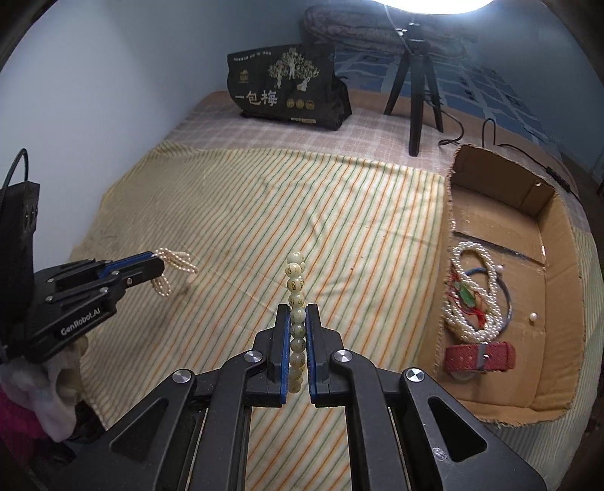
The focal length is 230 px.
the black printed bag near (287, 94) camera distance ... 319 mm
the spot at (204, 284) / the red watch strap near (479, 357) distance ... 251 mm
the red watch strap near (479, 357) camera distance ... 99 mm
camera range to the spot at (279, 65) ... 289 mm
